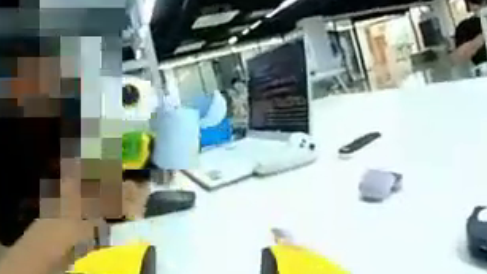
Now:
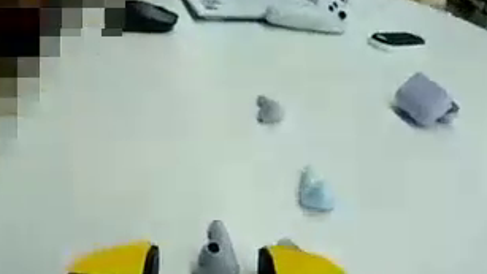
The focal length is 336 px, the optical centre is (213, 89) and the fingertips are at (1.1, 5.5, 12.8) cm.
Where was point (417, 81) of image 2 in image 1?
[368, 174]
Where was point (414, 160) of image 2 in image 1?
[380, 228]
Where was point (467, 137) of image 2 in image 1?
[413, 190]
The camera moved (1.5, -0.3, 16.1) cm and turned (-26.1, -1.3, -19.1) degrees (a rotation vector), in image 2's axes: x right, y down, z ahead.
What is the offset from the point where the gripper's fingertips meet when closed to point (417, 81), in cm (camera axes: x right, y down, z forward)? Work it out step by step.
Same point in image 1: (368, 174)
Lens distortion: too large to triangulate
Depth ≈ 25.4 cm
Right of the camera ≈ 17.9 cm
Down from the camera ≈ -0.7 cm
From the fingertips = (right, down, depth) − fingertips = (17.9, -0.7, 25.4) − (1.1, 5.5, 12.8) = (16.8, -6.2, 12.6) cm
Would the fingertips close on that exact spot? no
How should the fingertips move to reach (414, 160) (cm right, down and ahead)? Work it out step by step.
Same point in image 1: (380, 228)
Lens distortion: too large to triangulate
Depth ≈ 19.8 cm
Right of the camera ≈ 14.0 cm
Down from the camera ≈ 4.9 cm
From the fingertips = (right, down, depth) − fingertips = (14.0, 4.9, 19.8) − (1.1, 5.5, 12.8) = (12.9, -0.6, 7.0) cm
Would the fingertips close on that exact spot? no
